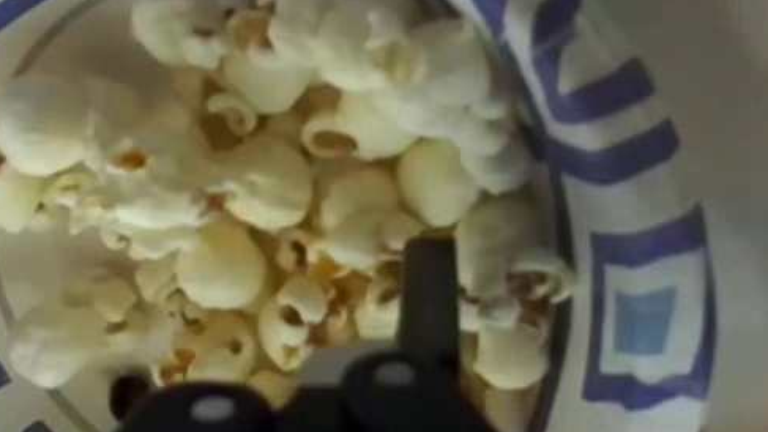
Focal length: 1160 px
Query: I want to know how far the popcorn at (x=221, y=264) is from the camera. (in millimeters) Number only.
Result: 183
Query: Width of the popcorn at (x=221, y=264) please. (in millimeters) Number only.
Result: 14
